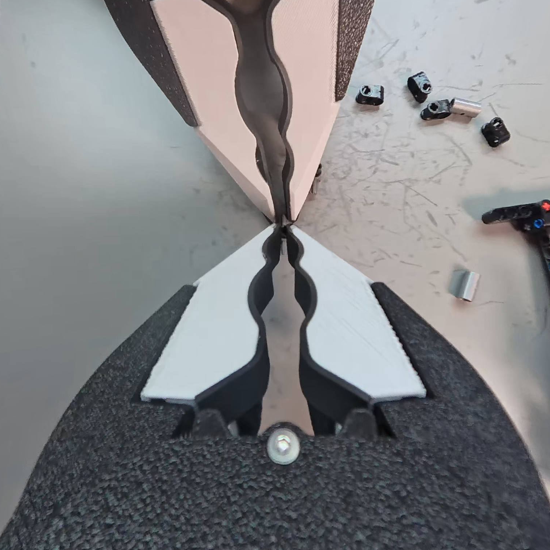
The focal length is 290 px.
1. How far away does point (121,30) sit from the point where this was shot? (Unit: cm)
9.8 cm
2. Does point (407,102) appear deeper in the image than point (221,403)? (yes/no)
yes
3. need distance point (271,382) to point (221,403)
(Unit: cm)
10.3 cm
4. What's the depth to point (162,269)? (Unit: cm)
17.0 cm
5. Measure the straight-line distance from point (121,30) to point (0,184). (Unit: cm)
13.3 cm
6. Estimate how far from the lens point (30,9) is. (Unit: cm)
17.5 cm
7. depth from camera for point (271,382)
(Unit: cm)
16.7 cm
